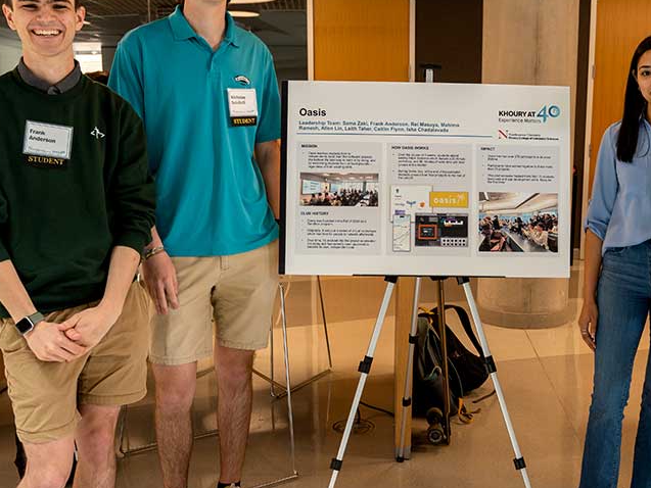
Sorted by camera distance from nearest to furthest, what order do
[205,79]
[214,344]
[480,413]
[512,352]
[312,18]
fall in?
[205,79], [214,344], [480,413], [512,352], [312,18]

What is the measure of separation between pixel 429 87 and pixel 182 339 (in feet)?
3.68

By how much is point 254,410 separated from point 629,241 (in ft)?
6.97

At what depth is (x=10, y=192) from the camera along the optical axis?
1.98 m

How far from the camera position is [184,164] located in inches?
96.9

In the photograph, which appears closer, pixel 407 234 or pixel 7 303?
pixel 7 303

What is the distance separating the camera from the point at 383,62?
801 cm

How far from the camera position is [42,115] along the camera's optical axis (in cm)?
201

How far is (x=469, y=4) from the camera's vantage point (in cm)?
803

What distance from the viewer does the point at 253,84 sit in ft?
8.42

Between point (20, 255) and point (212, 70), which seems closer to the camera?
point (20, 255)

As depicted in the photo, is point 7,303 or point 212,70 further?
point 212,70

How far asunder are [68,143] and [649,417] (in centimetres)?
194

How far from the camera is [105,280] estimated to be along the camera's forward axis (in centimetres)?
214

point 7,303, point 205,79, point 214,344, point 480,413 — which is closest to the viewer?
point 7,303

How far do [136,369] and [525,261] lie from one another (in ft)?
4.04

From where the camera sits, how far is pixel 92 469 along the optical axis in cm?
224

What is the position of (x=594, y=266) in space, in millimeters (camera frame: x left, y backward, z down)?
(-892, -2509, 76)

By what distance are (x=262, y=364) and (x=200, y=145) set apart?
2.31 m

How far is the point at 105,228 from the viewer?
210cm

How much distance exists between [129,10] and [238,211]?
6876 mm

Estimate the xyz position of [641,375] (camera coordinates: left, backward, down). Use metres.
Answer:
(-1.75, -4.17, 0.73)

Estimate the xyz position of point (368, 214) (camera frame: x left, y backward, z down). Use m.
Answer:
(-0.14, -2.46, -0.09)
